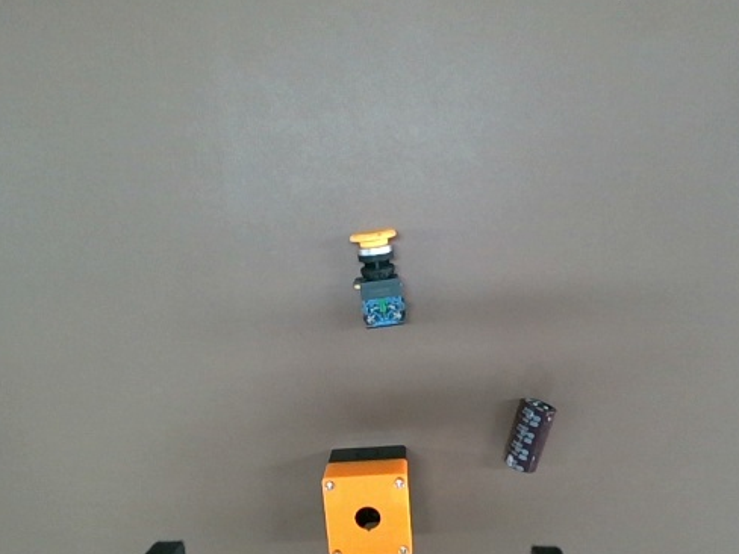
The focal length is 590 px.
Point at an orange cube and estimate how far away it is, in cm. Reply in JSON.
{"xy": [367, 506], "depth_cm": 49.5}
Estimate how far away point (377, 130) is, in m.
0.480
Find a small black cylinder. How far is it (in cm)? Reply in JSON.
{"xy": [527, 433], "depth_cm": 51.9}
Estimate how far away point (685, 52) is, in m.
0.466
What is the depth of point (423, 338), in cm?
52.2
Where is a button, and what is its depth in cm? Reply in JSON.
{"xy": [376, 277], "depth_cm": 48.9}
